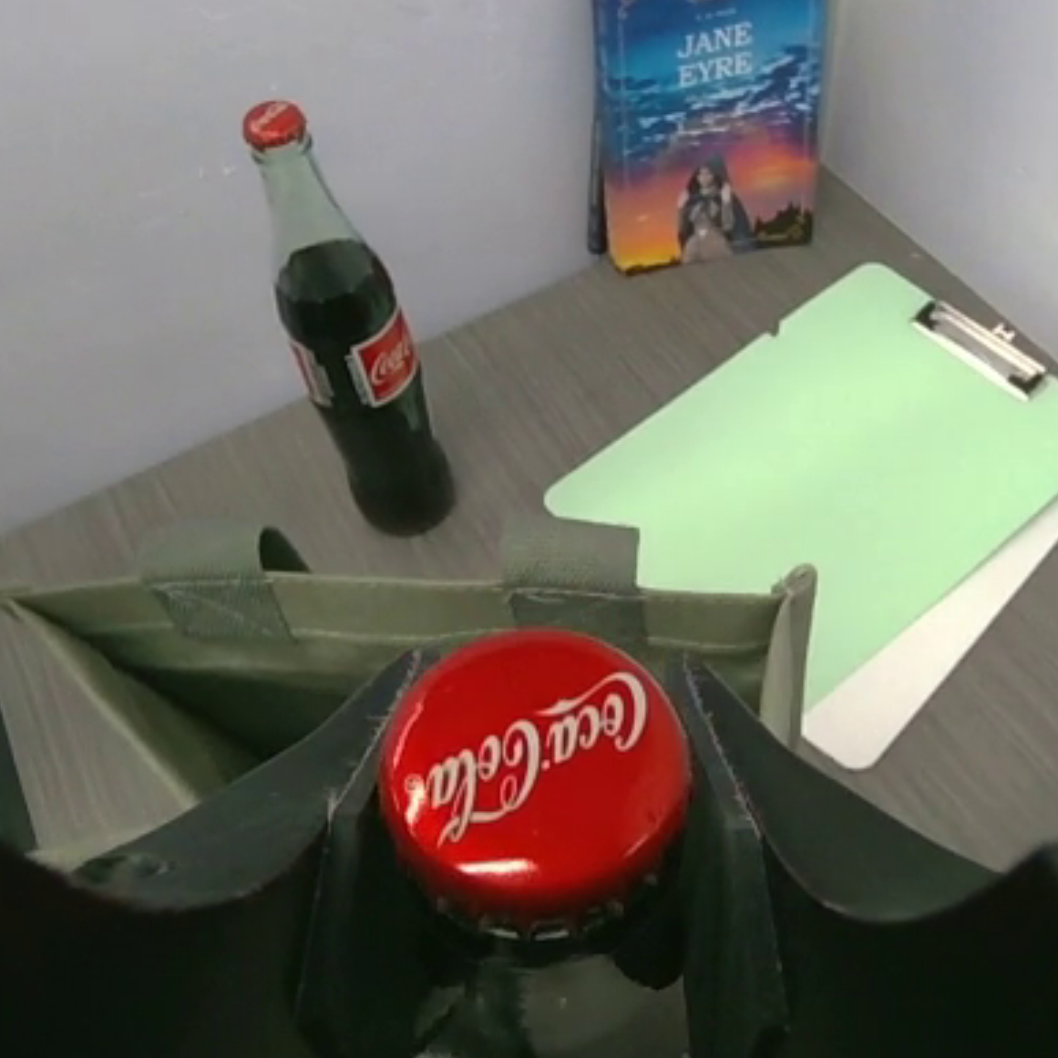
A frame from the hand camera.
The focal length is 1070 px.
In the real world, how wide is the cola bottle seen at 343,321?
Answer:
~5.7 centimeters
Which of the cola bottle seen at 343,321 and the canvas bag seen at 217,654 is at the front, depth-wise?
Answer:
The canvas bag
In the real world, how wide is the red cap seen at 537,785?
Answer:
~2.8 centimeters
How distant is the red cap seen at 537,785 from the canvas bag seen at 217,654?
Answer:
~26.6 centimeters
